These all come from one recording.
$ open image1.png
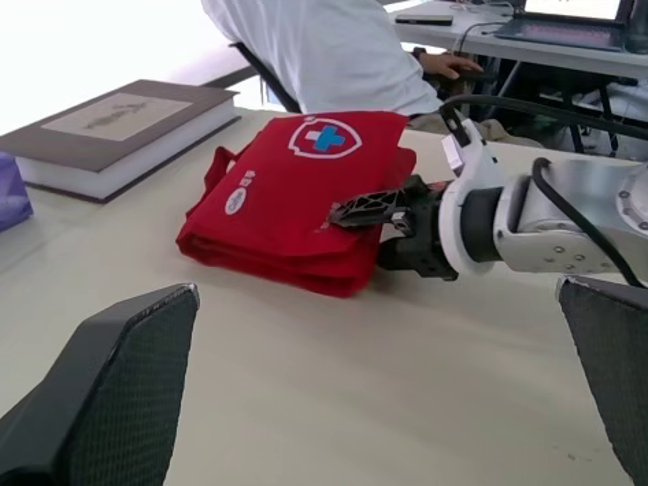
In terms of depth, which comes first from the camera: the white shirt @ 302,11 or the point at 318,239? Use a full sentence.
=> Checking the white shirt @ 302,11 against the point at 318,239, the one with less depth is the point at 318,239.
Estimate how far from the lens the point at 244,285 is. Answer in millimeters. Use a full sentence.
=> In camera coordinates, the point at 244,285 has a depth of 412mm.
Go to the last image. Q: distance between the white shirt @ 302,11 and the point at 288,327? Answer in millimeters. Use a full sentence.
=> The 3D distance between the white shirt @ 302,11 and the point at 288,327 comes to 874mm.
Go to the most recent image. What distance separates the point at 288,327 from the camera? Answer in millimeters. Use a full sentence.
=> The z-distance from the camera to the point at 288,327 is 368mm.
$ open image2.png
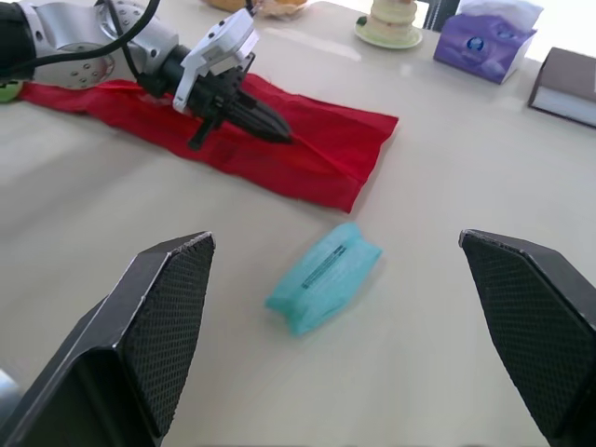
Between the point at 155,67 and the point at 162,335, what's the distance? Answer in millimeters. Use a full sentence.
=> Going straight from the point at 155,67 to the point at 162,335 covers 338mm.
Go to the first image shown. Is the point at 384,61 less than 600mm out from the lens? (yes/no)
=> No
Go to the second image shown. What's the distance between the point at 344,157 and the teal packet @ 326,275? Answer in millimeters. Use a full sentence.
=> Measured point to point, the point at 344,157 and the teal packet @ 326,275 are 158mm apart.
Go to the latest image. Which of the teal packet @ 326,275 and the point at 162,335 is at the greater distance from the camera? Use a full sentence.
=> Ranking the teal packet @ 326,275 and the point at 162,335 by depth, the farther comes out as the teal packet @ 326,275.
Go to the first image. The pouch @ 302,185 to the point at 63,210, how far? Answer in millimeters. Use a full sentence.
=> From the pouch @ 302,185 to the point at 63,210 it is 251mm.
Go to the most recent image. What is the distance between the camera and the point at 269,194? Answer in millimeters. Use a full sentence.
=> The point at 269,194 has a depth from the camera of 358mm.
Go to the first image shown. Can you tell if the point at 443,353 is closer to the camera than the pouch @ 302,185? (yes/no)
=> Yes
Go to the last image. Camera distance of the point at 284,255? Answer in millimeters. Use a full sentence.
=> The camera sees the point at 284,255 at a depth of 309mm.
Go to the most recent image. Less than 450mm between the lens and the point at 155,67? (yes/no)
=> Yes
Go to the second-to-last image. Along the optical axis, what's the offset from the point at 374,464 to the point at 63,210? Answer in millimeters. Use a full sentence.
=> Along the depth axis, the point at 63,210 lies beyond the point at 374,464 by 247mm.
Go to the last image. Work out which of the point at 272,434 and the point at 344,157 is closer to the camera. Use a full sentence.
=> Depth-wise, of the point at 272,434 and the point at 344,157, the nearer is the point at 272,434.
